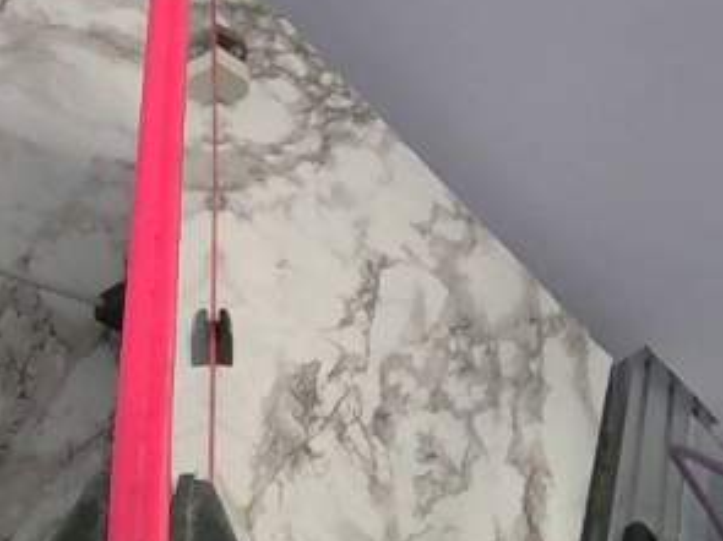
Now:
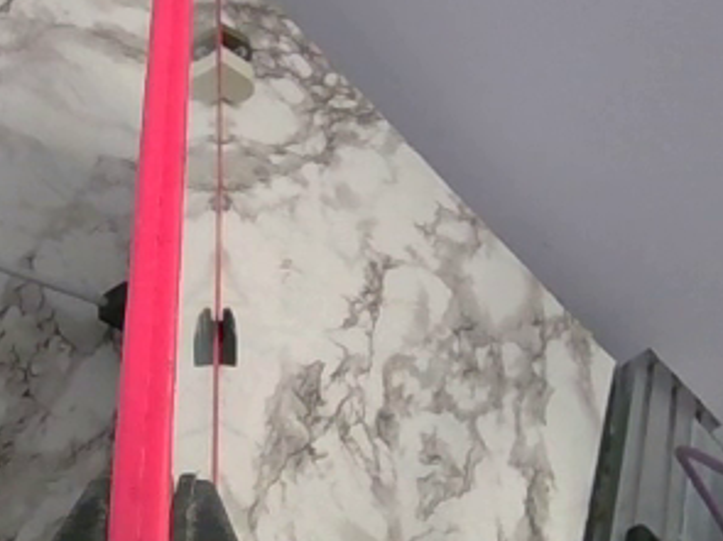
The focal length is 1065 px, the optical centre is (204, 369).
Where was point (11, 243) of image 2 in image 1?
[6, 244]
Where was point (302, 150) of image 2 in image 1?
[297, 149]
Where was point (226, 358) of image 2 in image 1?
[223, 358]
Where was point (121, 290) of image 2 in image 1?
[118, 290]
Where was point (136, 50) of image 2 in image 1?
[130, 50]
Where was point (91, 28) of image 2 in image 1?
[86, 29]
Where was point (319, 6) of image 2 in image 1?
[314, 5]
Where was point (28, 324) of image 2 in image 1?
[23, 325]
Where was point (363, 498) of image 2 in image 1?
[361, 497]
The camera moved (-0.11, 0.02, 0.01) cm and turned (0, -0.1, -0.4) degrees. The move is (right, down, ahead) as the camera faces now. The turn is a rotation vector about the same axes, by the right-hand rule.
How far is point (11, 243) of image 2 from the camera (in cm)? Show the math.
Same point in image 1: (6, 244)
Lens distortion: small
Without the rotation = (6, 244) rotated by (0, 0.1, 0.4) degrees = (9, 243)
Parallax in x = 9 - 11 = -2 px, too small to triangulate
Estimated depth: about 49.0 cm
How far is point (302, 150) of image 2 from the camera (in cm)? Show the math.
Same point in image 1: (297, 149)
Lens distortion: small
Without the rotation = (297, 149) rotated by (0, 0.1, 0.4) degrees = (300, 150)
Parallax in x = 300 - 302 = -2 px, too small to triangulate
Estimated depth: about 70.4 cm
